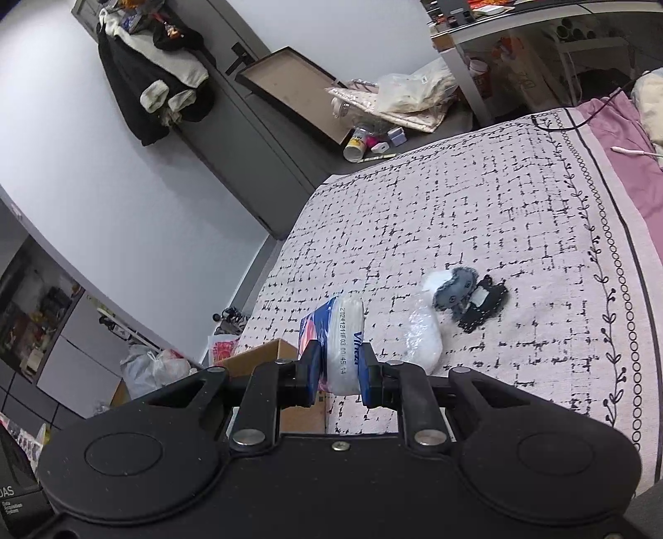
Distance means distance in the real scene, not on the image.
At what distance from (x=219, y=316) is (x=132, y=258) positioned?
1.738 ft

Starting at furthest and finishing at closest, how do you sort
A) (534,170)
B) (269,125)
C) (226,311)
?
(226,311) > (269,125) > (534,170)

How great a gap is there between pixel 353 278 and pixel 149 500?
0.471m

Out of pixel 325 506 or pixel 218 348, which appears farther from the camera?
pixel 218 348

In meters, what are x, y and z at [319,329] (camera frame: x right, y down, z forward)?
(-0.010, 0.026, 0.147)

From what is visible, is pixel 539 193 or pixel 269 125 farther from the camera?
pixel 269 125

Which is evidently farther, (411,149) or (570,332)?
(411,149)

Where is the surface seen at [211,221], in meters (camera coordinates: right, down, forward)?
(-0.686, -0.280, 1.537)

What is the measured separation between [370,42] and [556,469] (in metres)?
1.164

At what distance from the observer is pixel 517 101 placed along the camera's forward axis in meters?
0.703

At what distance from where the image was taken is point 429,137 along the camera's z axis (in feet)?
2.353

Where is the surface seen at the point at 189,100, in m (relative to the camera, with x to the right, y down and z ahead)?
(-0.630, -0.729, 1.042)

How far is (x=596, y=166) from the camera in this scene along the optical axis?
0.325 metres

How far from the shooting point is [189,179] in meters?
1.445

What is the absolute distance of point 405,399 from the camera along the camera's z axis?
0.075 meters

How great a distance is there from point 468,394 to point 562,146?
1.709 feet

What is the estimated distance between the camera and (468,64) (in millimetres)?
623

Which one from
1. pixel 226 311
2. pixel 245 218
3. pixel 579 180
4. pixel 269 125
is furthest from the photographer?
pixel 245 218

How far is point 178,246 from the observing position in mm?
1373

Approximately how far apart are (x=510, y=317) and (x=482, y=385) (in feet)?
0.829

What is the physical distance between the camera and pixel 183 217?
4.617 ft

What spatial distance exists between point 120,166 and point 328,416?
56.88 inches

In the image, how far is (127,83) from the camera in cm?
89.1
